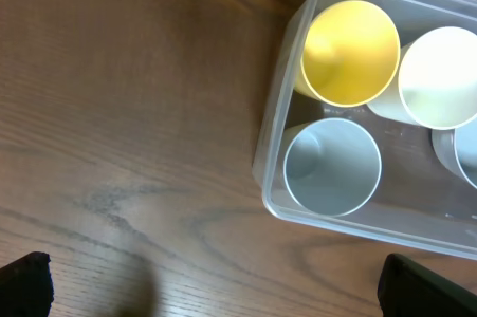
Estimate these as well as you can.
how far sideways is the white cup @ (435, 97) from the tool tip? right 18.2 cm
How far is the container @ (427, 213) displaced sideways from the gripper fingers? right 23.3 cm
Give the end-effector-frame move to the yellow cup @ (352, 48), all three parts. right 12.2 cm, up 2.2 cm, forward 23.4 cm
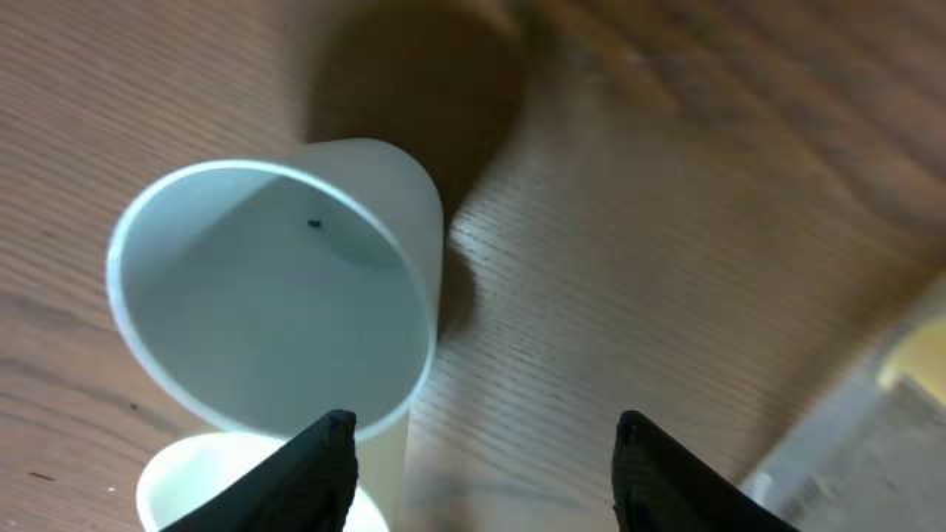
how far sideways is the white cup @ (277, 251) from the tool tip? left 7.0 cm
